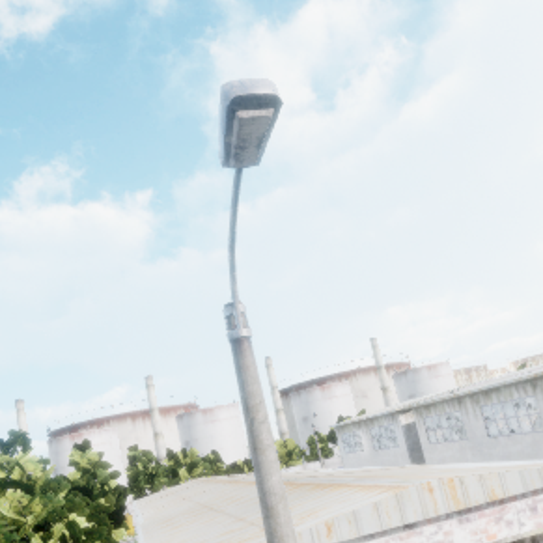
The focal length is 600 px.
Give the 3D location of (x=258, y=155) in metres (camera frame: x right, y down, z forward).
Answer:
(-0.13, -1.03, 5.67)

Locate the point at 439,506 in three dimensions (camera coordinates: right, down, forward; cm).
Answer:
(383, 544, 1322)

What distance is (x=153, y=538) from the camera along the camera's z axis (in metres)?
19.9

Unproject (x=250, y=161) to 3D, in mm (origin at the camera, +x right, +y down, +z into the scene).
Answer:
(-195, -979, 5646)

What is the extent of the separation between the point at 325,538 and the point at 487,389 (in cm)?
2799

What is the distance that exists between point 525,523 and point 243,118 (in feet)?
42.6

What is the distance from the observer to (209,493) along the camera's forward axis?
31761 mm

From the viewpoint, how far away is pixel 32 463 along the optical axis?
76.9ft

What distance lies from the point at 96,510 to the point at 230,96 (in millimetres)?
31098

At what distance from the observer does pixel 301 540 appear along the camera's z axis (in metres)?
12.3

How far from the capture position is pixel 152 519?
27640 millimetres

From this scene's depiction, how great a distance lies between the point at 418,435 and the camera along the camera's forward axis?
46.6 metres

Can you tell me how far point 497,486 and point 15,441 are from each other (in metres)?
18.5

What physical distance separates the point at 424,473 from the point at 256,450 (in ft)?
42.3

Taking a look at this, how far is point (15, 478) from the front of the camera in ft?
74.6

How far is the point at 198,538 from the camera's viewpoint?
53.7 feet

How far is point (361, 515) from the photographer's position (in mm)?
12750

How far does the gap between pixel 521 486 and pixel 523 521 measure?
871mm
